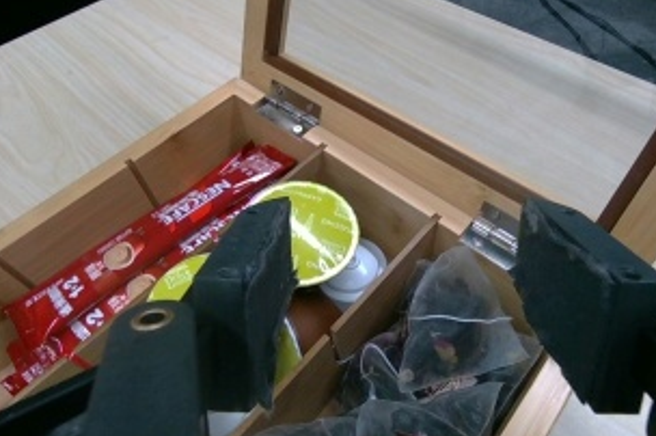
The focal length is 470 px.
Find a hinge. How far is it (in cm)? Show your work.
Location: (490, 236)
Edges: (484, 256), (509, 216)
Size in pixels = sqrt((509 - 484)**2 + (256 - 216)**2) = 47 px
Physical size ~ 2.1 cm
Depth = focal length * physical size / size in pixels = 470 * 2.1 / 47 = 21.0 cm
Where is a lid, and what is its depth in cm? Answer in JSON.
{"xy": [572, 134], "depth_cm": 18.3}
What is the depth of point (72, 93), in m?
0.386
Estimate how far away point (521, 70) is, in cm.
19.1
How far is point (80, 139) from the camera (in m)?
0.353
